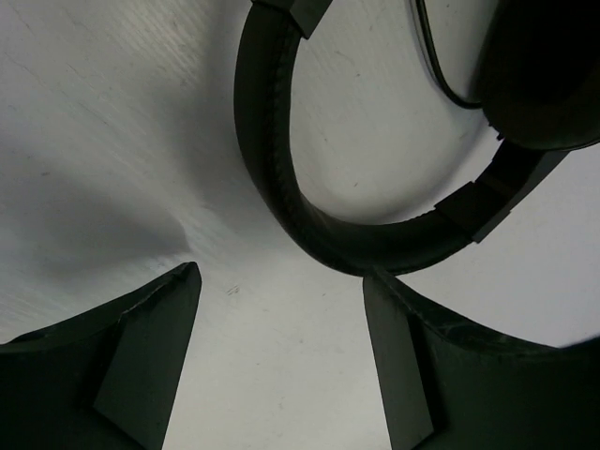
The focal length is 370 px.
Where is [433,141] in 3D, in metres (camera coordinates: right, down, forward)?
(0.077, -0.048, 0.201)

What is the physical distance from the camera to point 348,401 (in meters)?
0.295

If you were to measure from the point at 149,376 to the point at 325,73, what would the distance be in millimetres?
129

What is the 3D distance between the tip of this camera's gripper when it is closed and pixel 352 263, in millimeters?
38

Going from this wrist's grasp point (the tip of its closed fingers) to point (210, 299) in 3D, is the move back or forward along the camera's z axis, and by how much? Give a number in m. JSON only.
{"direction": "forward", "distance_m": 0.032}

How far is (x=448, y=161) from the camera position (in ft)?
0.706

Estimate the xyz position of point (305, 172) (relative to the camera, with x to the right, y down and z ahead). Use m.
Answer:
(0.006, -0.026, 0.172)

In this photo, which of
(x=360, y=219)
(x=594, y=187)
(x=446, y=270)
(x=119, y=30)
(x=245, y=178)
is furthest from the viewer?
(x=594, y=187)

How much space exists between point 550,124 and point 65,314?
0.220 m

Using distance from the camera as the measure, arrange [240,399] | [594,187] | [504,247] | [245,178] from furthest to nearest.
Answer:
[594,187] → [504,247] → [240,399] → [245,178]

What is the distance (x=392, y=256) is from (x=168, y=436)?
0.547ft

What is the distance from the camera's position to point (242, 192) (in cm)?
16.2

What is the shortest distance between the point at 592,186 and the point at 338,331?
265 millimetres

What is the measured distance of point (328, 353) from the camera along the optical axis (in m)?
0.250

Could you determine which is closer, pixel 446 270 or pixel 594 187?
pixel 446 270

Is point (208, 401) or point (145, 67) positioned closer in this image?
point (145, 67)

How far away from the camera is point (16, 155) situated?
117 millimetres

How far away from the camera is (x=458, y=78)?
18.9cm

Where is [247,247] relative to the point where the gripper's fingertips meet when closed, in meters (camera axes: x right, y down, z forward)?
(-0.016, -0.007, 0.028)

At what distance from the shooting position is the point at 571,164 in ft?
0.930

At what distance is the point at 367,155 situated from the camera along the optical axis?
18.4 centimetres

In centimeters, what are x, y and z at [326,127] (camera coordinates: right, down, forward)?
(1.5, -4.6, 16.6)

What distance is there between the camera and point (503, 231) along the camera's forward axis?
0.282 meters

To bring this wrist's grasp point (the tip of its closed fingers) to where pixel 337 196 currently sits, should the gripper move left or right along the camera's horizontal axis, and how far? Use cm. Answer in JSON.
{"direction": "right", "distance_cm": 2.8}

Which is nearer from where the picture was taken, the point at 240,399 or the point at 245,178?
the point at 245,178

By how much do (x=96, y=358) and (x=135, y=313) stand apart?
1.9cm
